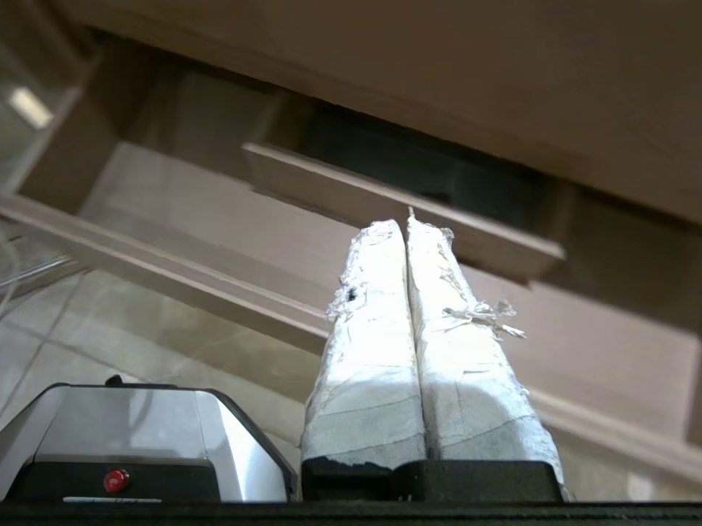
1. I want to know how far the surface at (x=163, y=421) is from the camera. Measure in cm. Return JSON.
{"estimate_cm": 63.8}
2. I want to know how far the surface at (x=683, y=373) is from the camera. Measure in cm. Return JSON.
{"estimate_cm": 61.8}
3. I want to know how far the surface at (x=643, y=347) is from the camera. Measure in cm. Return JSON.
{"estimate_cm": 62.8}
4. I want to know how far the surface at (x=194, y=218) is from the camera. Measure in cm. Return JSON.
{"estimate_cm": 71.4}
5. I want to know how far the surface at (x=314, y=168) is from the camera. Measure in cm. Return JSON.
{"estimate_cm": 62.5}
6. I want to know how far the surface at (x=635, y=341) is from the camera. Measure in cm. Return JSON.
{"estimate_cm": 63.0}
